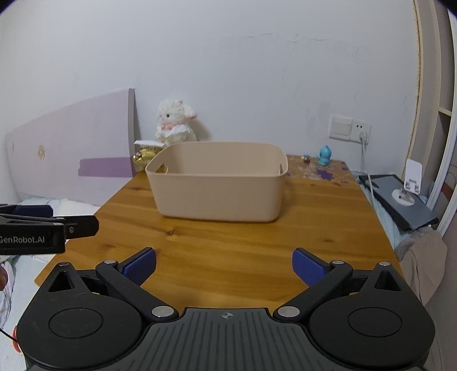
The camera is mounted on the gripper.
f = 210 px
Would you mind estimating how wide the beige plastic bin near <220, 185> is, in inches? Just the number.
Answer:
10.7
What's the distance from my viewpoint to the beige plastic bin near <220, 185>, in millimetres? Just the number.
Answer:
395
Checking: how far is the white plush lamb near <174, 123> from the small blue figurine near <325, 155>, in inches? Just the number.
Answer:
21.5
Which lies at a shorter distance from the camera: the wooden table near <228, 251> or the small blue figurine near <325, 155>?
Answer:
wooden table
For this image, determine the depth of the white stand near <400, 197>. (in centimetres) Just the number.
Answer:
57.0
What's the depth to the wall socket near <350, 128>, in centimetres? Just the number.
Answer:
68.1
